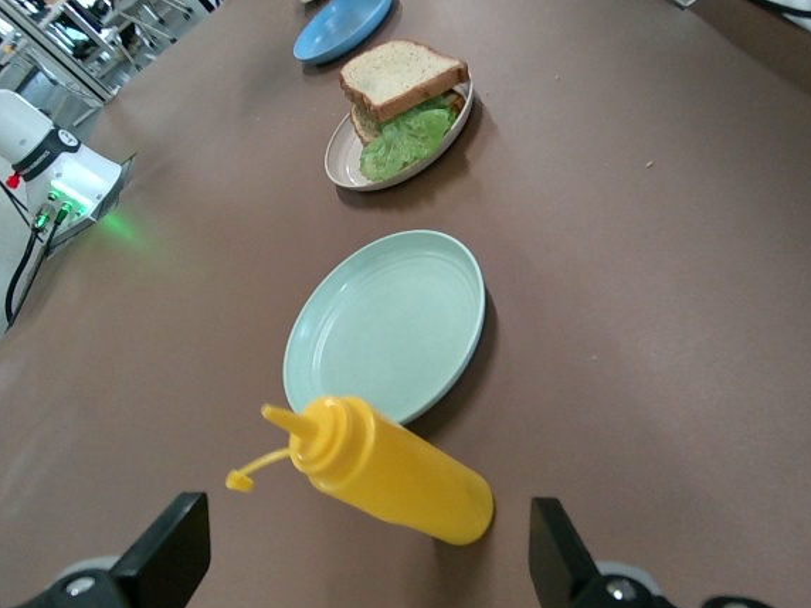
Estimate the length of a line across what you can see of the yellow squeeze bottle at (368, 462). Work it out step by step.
Actual span ~ 4.9 cm
Opposite edges: (357, 508), (380, 414)
Span in the image = sqrt((380 - 357)**2 + (508 - 414)**2) = 97 px
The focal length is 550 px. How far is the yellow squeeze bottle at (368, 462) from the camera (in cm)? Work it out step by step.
Distance = focal length * actual span / span in the image = 550 * 4.9 / 97 = 27.8 cm
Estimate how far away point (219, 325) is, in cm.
63.7
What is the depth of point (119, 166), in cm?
115.2
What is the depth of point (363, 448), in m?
0.256
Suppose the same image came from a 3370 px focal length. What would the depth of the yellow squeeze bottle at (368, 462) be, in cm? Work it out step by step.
Distance = focal length * actual span / span in the image = 3370 * 4.9 / 97 = 170.2 cm
